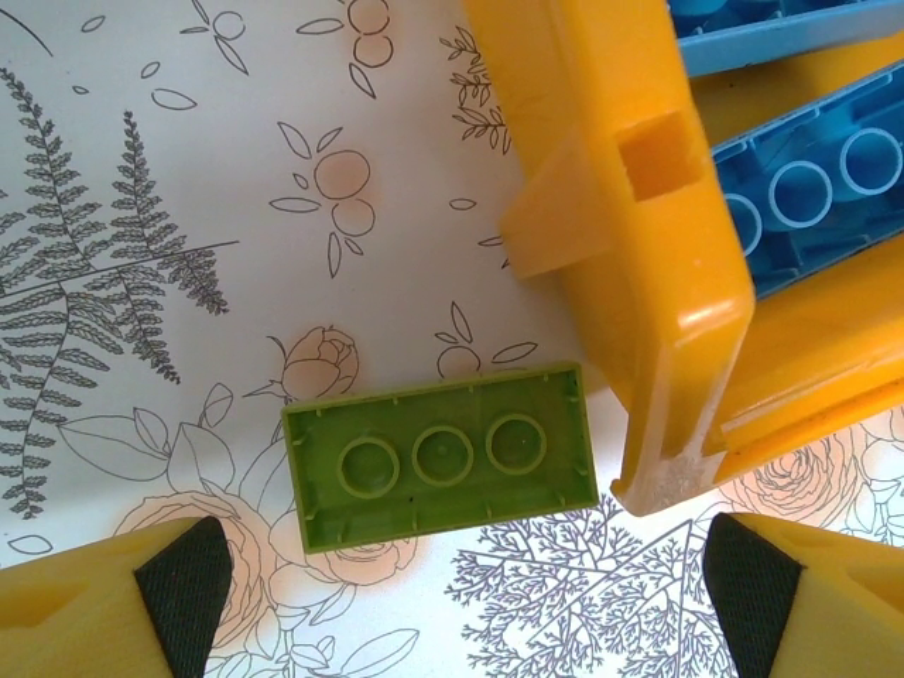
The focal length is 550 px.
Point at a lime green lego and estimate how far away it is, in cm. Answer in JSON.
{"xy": [485, 451], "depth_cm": 11.9}
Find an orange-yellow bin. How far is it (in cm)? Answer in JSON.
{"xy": [598, 151], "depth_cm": 6.0}
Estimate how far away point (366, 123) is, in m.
0.13
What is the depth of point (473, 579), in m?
0.13
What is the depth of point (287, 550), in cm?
12.9
